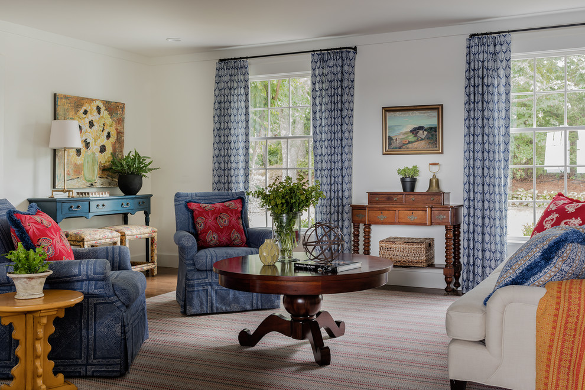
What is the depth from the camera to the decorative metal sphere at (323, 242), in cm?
320.9
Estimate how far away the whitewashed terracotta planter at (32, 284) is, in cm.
252.3
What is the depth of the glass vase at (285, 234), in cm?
340.0
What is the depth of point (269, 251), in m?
3.21
